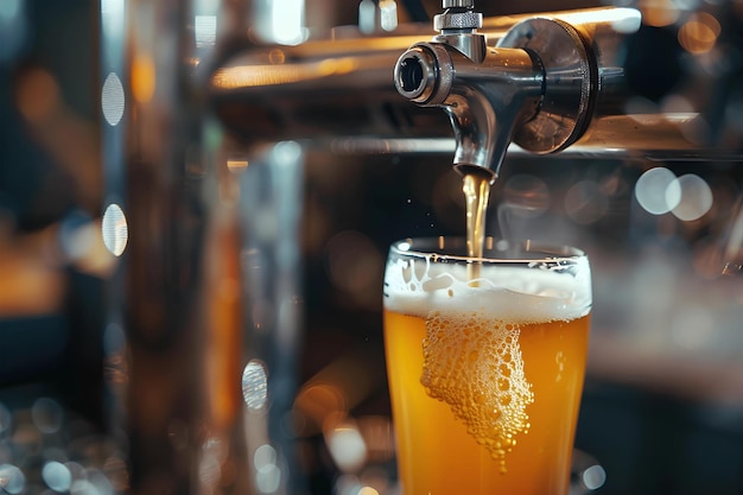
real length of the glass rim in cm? 9.3 cm
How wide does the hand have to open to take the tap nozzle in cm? 5.8 cm
